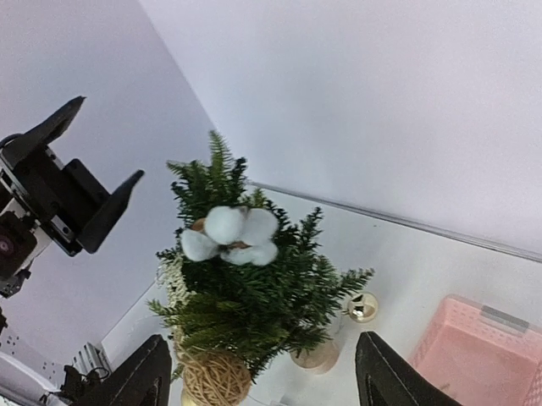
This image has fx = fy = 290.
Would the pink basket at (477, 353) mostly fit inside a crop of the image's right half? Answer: yes
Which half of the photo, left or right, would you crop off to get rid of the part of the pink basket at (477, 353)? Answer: right
